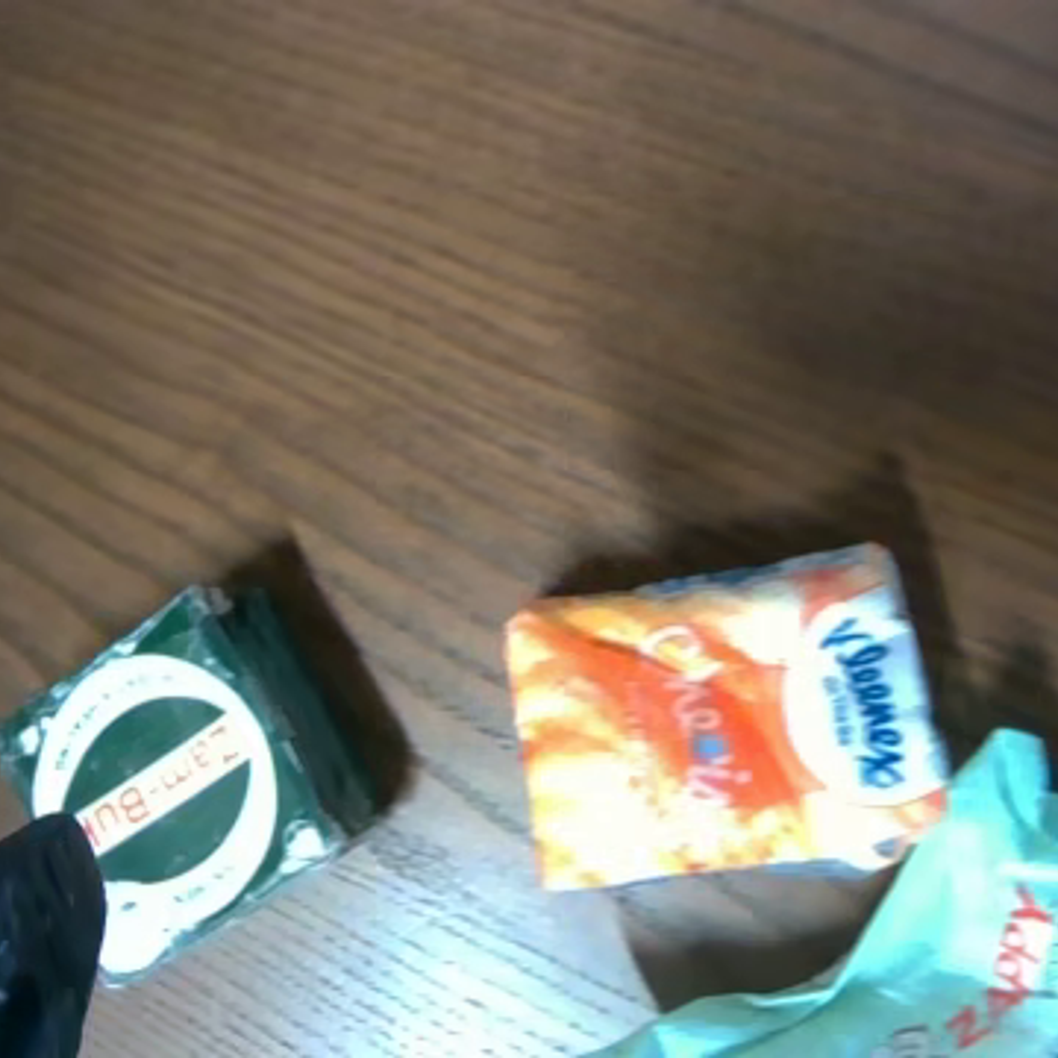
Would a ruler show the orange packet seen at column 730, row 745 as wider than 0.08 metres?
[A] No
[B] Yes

A

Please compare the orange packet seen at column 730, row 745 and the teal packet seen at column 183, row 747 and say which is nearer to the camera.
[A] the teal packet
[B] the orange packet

B

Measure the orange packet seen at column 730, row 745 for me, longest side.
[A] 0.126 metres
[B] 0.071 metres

B

